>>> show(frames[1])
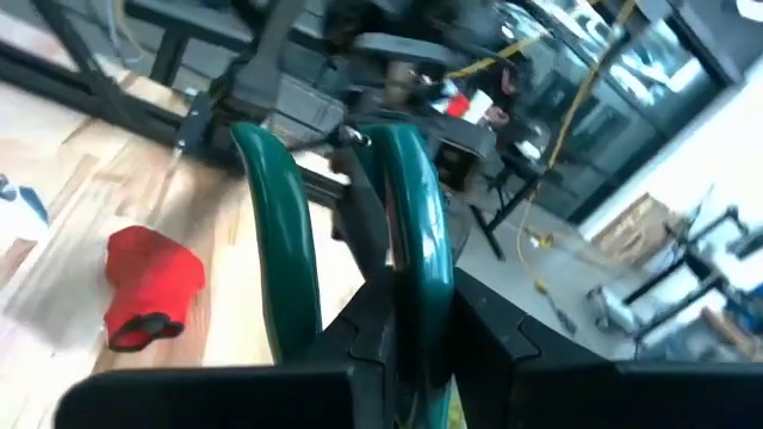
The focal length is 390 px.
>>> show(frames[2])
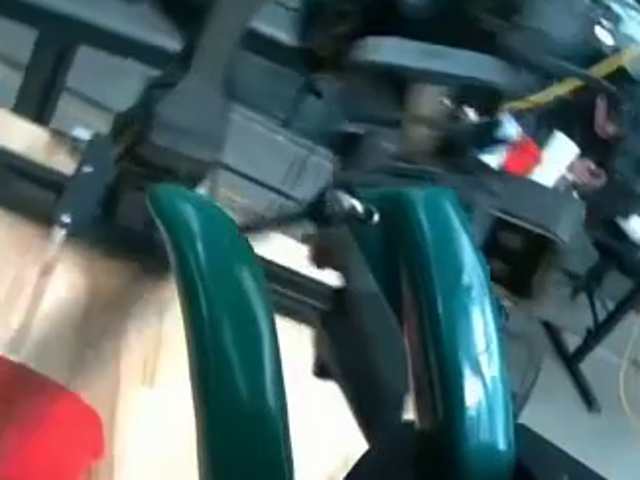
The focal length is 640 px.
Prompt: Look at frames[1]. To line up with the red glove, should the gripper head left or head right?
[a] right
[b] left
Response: b

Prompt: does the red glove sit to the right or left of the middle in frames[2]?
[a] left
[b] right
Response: a

